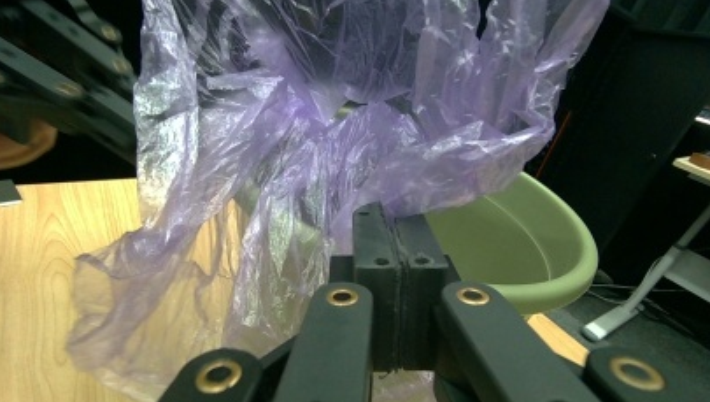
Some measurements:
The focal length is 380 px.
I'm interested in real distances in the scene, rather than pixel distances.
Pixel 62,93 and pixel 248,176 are 7 cm apart.
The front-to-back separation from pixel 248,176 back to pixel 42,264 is 18 cm.
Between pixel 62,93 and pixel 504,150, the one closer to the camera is pixel 504,150.
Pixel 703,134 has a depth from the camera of 139 cm.
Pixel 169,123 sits 16 cm from the camera.
